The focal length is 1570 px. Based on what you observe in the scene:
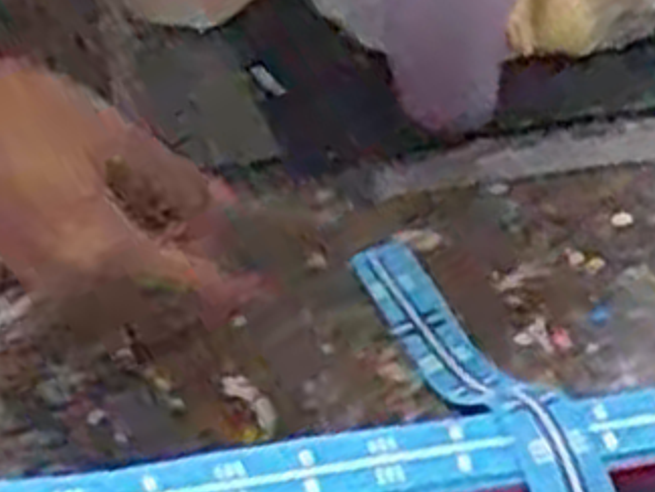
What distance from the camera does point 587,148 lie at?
889 mm

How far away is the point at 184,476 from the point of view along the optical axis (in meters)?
0.64

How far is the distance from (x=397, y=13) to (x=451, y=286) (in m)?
0.21

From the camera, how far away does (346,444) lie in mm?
646

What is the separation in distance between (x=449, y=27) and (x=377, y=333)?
22.7 centimetres

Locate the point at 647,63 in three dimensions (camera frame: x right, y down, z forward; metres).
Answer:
(0.192, -0.110, 0.939)

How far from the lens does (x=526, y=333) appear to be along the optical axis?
76.6cm

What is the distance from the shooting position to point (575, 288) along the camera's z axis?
0.79 m

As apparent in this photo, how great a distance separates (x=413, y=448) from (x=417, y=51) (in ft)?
1.20

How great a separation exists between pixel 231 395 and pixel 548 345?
0.15m

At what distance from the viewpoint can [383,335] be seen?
79.2 cm

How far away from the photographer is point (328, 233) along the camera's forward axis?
2.695ft

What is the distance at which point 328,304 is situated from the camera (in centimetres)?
80.0

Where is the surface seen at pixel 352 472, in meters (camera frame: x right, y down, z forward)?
(0.010, 0.092, 0.636)

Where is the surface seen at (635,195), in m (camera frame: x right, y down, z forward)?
(0.167, -0.028, 0.847)

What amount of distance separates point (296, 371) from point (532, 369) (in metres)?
0.12

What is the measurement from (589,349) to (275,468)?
19.2 cm

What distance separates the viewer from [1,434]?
30.31 inches
